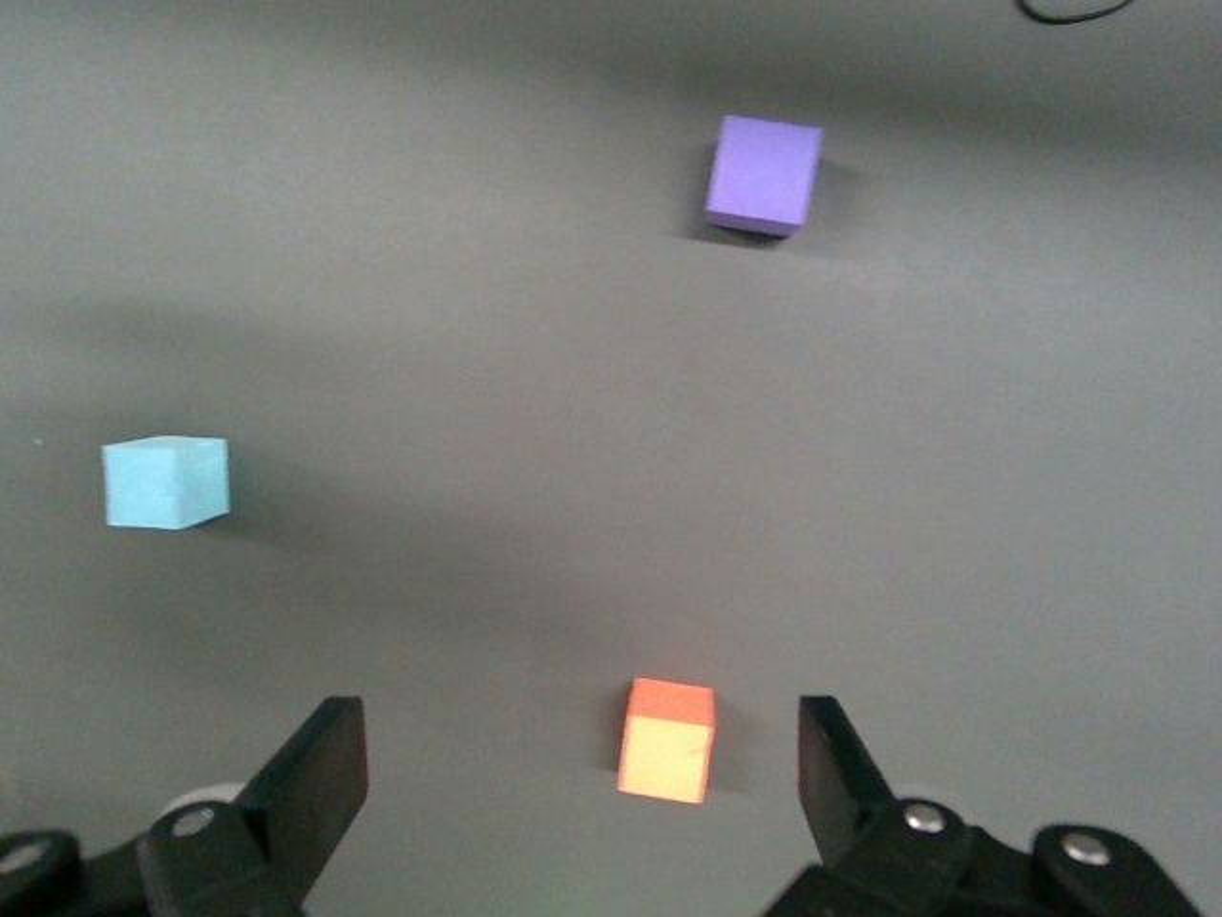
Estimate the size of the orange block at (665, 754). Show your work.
Physical size ≈ 8.3 cm
Edges: (659, 798), (676, 685)
Size in pixels = √((676 − 659)² + (798 − 685)²) = 114 px
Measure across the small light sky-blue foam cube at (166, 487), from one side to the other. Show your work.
Physical size ≈ 7.2 cm
Edges: (164, 436), (169, 527)
Size in pixels = √((169 − 164)² + (527 − 436)²) = 91 px
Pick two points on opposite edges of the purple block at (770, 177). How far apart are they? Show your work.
Physical size ≈ 6.3 cm
Edges: (715, 167), (812, 185)
Size in pixels = √((812 − 715)² + (185 − 167)²) = 99 px
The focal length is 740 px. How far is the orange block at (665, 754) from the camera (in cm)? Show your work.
Distance = focal length × physical size ÷ size in pixels = 740 × 8.3 ÷ 114 = 53.9 cm
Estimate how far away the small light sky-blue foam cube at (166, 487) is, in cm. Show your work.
Distance = focal length × physical size ÷ size in pixels = 740 × 7.2 ÷ 91 = 58.5 cm
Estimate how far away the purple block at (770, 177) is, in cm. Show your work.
Distance = focal length × physical size ÷ size in pixels = 740 × 6.3 ÷ 99 = 47.1 cm
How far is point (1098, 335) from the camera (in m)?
0.517
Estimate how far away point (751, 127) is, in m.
0.467
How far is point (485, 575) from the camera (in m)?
0.593
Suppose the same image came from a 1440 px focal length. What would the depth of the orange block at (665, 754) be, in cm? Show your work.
Distance = focal length × physical size ÷ size in pixels = 1440 × 8.3 ÷ 114 = 104.8 cm
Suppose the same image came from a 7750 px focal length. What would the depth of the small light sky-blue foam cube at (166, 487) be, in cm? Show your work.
Distance = focal length × physical size ÷ size in pixels = 7750 × 7.2 ÷ 91 = 613.2 cm
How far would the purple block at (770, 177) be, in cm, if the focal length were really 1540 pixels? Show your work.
Distance = focal length × physical size ÷ size in pixels = 1540 × 6.3 ÷ 99 = 98.0 cm
